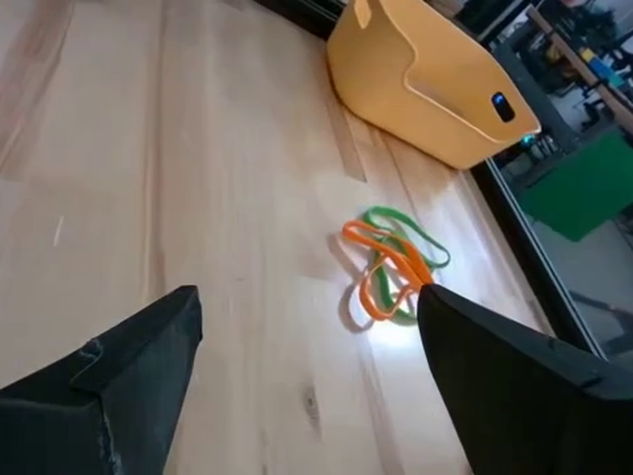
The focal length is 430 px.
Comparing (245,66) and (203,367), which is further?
(245,66)

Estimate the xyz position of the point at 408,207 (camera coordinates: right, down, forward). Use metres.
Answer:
(0.072, -0.024, 0.351)

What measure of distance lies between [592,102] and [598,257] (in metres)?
1.171

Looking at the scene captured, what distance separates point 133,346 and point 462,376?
64 mm

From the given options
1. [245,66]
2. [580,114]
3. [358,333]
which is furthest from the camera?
[580,114]

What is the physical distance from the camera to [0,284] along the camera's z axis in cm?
13.9

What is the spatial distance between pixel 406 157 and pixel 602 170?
121.16 inches

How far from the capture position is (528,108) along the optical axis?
0.444 metres

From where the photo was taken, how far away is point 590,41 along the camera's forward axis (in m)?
3.285

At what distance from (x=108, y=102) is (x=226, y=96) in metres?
0.087

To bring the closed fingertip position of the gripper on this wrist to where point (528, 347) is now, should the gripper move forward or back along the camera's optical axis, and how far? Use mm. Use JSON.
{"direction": "back", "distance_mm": 34}

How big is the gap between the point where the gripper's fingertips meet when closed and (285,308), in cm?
10.7

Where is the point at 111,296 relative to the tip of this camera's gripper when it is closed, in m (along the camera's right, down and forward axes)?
(-0.081, 0.005, 0.052)

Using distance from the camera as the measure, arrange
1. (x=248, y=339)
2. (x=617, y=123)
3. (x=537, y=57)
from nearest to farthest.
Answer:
1. (x=248, y=339)
2. (x=617, y=123)
3. (x=537, y=57)

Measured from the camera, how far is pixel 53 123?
18.9 cm

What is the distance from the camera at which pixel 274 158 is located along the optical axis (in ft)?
0.914

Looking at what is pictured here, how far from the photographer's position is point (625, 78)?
3.184 meters

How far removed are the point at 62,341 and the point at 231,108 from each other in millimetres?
187

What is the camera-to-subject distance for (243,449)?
0.162 meters

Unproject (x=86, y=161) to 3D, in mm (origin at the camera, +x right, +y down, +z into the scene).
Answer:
(-106, -35, 189)

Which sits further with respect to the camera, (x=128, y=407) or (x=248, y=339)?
(x=248, y=339)

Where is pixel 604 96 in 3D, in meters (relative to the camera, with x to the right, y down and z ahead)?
(1.771, -0.869, 2.795)

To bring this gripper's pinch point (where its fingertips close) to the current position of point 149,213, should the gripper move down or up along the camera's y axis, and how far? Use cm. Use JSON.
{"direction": "up", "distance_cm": 2.9}

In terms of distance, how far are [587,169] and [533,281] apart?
298.0 cm

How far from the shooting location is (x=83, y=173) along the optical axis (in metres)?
0.184

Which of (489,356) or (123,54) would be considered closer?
(489,356)

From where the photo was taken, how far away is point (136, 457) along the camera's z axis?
0.067m
